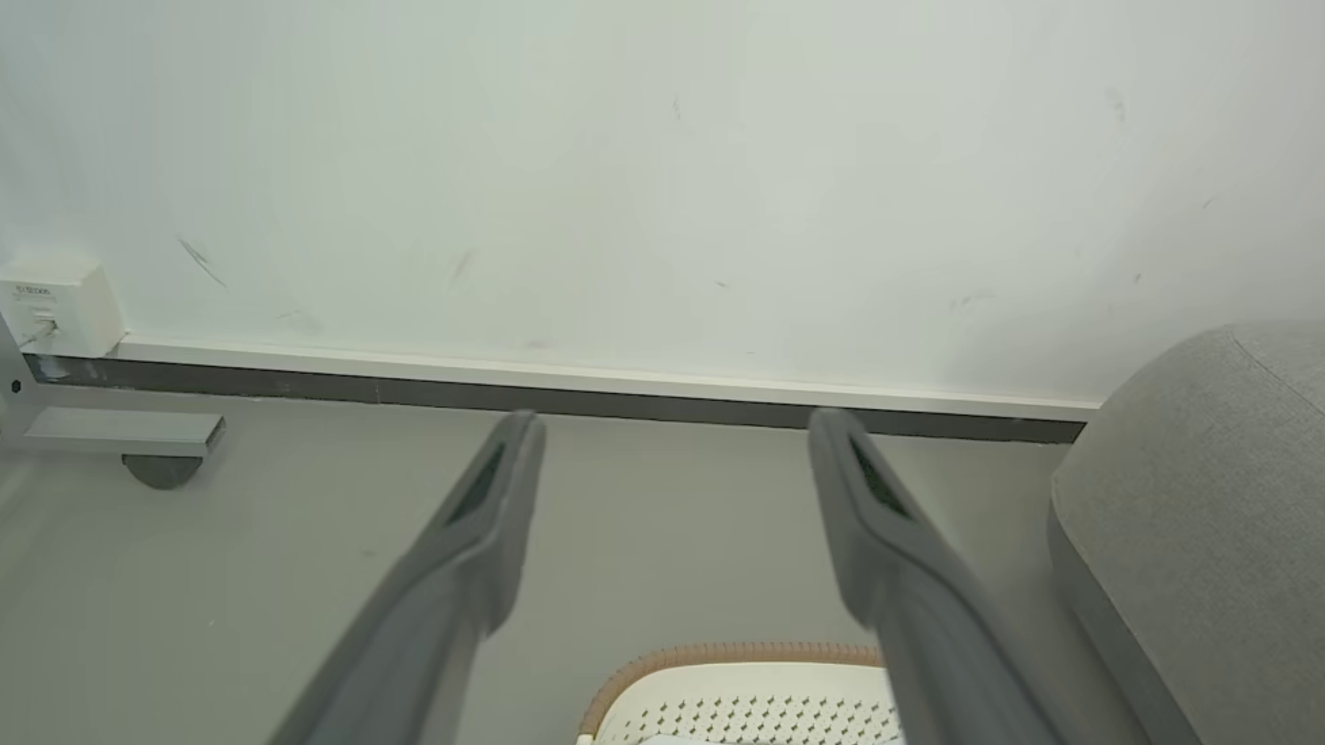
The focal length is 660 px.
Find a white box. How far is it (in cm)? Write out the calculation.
Pixel: (48, 286)
Edge pixels: (36, 254), (77, 356)
Size in the image = √((77 − 36)² + (356 − 254)²) = 110 px
Real size ≈ 11.0 cm
Depth = focal length × real size ÷ size in the image = 660 × 11.0 ÷ 110 = 66.0 cm
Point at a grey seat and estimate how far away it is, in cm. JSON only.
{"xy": [1289, 523], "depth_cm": 43.0}
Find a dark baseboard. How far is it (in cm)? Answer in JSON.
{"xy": [126, 374], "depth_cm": 73.8}
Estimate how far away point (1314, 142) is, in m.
0.671
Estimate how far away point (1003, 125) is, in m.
0.647
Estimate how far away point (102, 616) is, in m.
0.548
